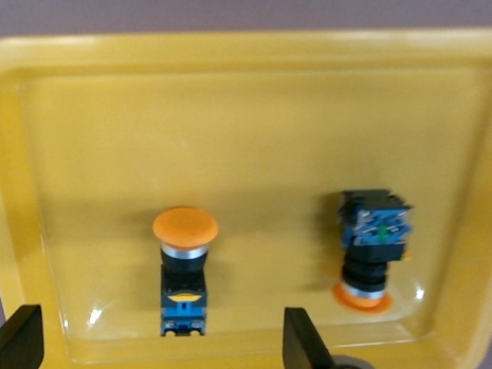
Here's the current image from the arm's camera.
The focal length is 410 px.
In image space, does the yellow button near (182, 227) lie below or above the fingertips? above
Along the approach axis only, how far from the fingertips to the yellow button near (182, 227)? roughly 8.5 cm
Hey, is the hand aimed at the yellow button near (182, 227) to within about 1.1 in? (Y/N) Y
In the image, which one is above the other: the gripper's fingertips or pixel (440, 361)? the gripper's fingertips
